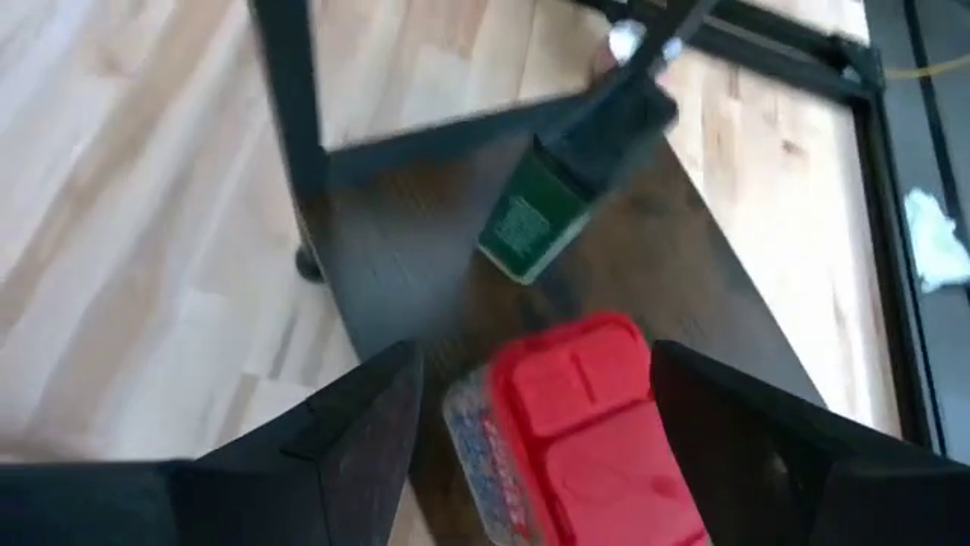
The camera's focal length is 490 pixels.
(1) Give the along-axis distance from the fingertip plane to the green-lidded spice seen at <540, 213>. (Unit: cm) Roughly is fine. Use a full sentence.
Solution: Along where the gripper points, the separation between its tips and the green-lidded spice seen at <540, 213> is 8 cm.
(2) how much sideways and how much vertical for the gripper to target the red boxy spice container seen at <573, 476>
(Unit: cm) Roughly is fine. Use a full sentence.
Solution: Lining up the fingers on the red boxy spice container seen at <573, 476> means moving them 1 cm right and 3 cm down.
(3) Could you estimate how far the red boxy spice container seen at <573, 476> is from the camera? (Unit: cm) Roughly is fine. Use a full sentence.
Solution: Looking through the camera, the red boxy spice container seen at <573, 476> is about 12 cm away.
